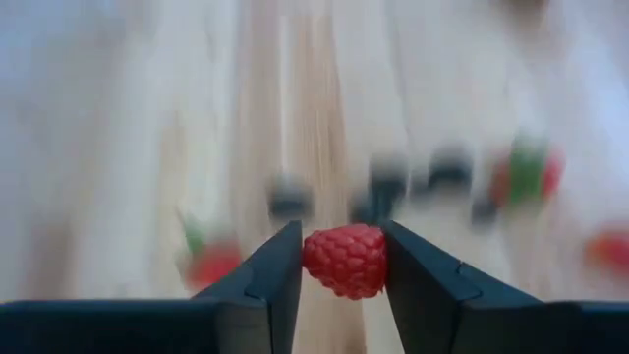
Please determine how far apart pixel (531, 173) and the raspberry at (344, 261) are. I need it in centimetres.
Straight line: 17.2 centimetres.

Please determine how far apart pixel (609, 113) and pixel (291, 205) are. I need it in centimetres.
Straight line: 22.5 centimetres.

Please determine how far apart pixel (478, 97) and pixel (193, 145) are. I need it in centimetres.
Straight line: 20.5 centimetres.

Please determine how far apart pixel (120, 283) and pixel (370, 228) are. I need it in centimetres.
Straight line: 16.8 centimetres.

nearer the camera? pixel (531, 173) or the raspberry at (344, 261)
The nearer one is the raspberry at (344, 261).

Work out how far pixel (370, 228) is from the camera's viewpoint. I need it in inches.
About 3.8 inches.

